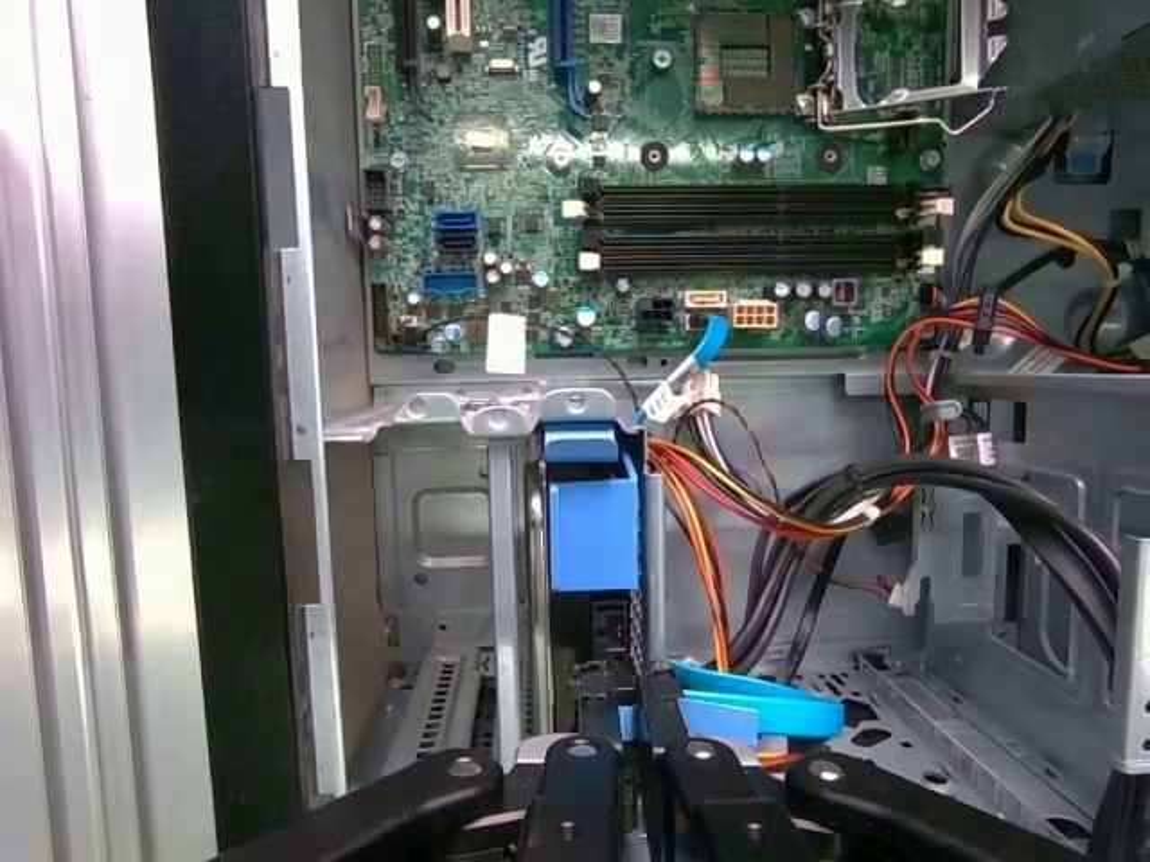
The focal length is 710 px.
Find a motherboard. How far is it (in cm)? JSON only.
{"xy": [608, 171], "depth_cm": 30.4}
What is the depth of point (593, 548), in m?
0.173
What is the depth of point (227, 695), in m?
0.153
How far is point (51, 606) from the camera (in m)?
0.327
